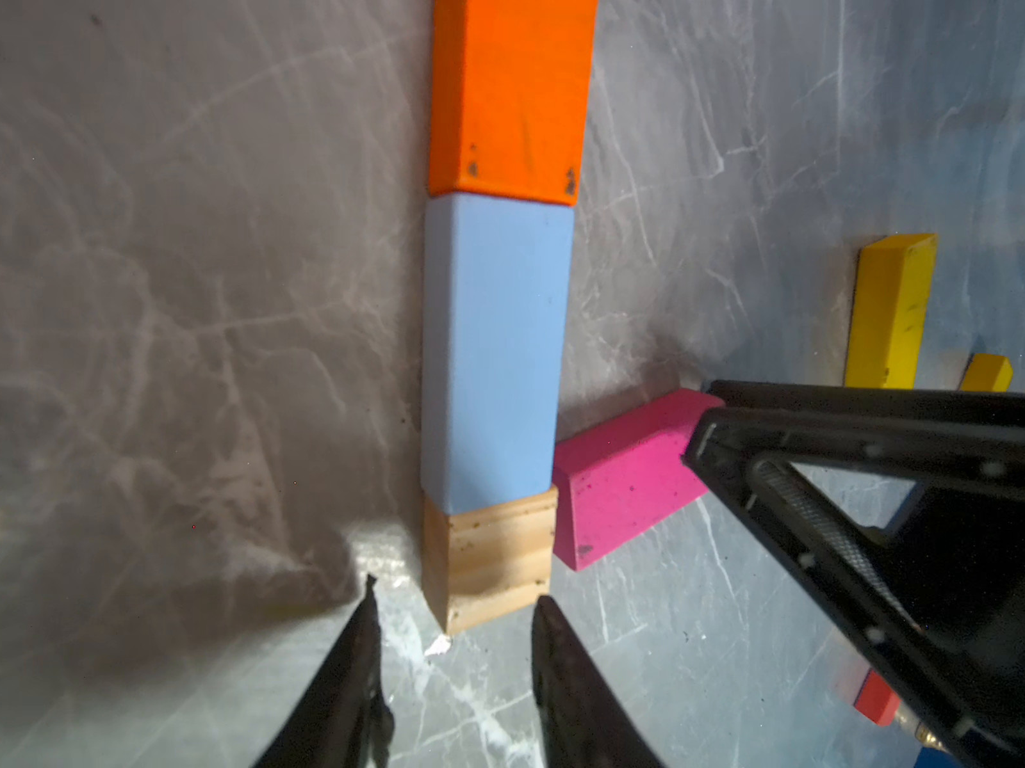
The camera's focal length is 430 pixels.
Which has the larger depth value, the yellow block at pixel (x=890, y=313) or the orange block at pixel (x=510, y=99)? Format: JSON
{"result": "yellow block"}
At what distance from the camera does the plain wood cube appear? (Unit: centimetres) Format: JSON
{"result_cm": 9.9}
Measure the width of the light blue block at pixel (x=498, y=345) from the image. (Unit: centimetres) Format: JSON
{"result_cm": 3.0}
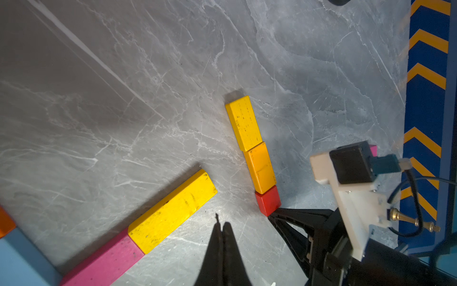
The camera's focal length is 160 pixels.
Which has the larger depth value, the long yellow brick at pixel (x=173, y=212) or the red cube? Format: JSON
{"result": "red cube"}
At what distance from the camera does the amber brick at pixel (x=262, y=168) appear? (Unit: centimetres) Format: JSON
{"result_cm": 21.2}
